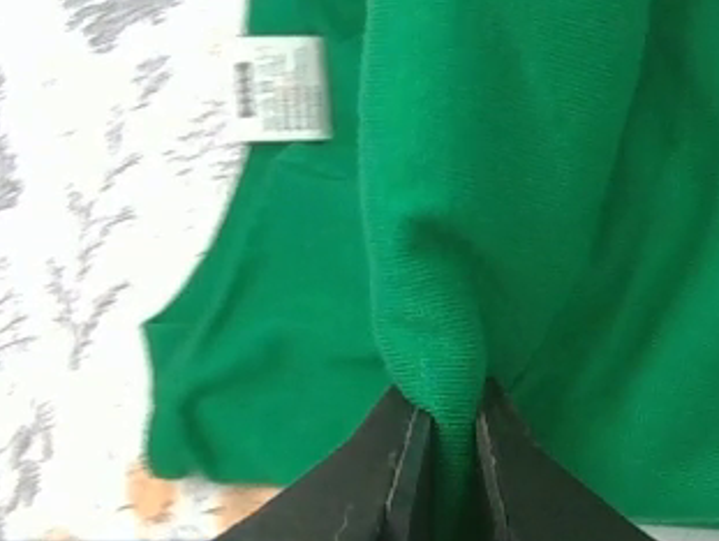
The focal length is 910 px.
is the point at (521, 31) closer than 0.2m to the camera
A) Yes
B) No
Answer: A
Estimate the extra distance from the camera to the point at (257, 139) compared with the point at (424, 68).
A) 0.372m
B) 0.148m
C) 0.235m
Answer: B
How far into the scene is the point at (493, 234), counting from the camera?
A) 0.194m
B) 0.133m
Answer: B
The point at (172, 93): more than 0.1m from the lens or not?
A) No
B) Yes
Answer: B
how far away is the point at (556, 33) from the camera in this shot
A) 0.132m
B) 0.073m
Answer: A
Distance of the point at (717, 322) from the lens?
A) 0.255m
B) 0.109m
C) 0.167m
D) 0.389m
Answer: C
